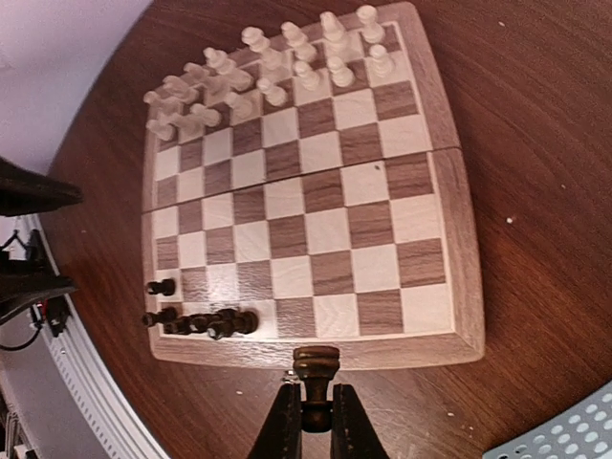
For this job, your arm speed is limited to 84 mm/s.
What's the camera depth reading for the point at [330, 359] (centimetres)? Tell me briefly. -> The point at [330, 359] sits 9.4 cm from the camera.
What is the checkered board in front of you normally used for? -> Playing chess
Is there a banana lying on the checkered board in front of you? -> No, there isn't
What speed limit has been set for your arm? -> 84 mm/s
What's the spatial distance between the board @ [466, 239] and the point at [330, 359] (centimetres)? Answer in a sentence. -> The 3D distance between the board @ [466, 239] and the point at [330, 359] comes to 14.0 cm.
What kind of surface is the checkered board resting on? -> It is resting on a dark brown, wood-look surface.
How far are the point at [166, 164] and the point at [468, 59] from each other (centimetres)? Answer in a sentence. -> distance from the point at [166, 164] to the point at [468, 59] is roughly 29.0 cm
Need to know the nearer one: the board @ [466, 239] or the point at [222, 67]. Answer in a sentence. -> Between the board @ [466, 239] and the point at [222, 67], the one that comes first in depth is the board @ [466, 239].
